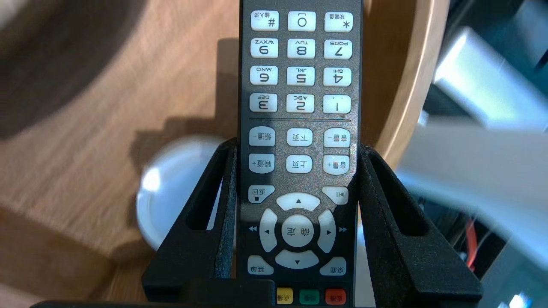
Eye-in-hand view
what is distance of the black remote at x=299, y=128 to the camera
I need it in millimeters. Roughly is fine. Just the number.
86
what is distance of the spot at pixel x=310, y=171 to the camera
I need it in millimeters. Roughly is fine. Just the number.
86
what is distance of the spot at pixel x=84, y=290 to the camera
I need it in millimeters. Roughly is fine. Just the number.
178
